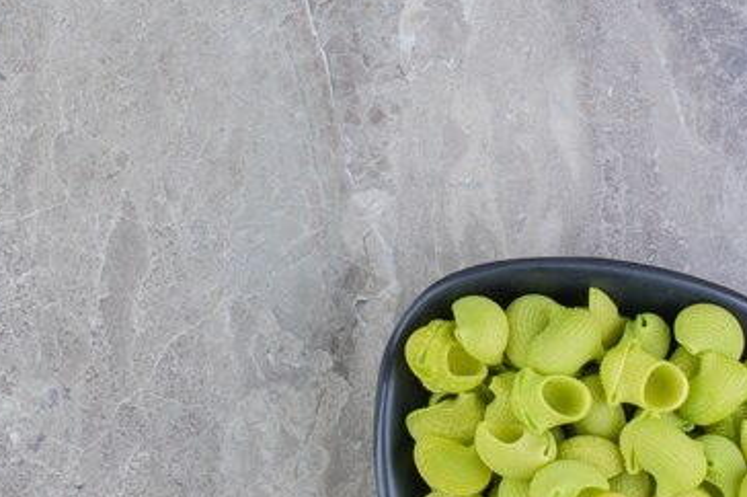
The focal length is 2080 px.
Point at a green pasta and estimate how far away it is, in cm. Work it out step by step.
Pixel: (663, 454)
Endpoints: (624, 428), (700, 481)
Apparent size = √((700 − 624)² + (481 − 428)²) = 93 px
Physical size ≈ 2.9 cm
Depth = focal length × physical size / apparent size = 2080 × 2.9 / 93 = 64.9 cm
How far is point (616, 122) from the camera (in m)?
0.753
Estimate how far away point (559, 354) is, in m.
0.665
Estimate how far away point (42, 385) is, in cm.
74.7
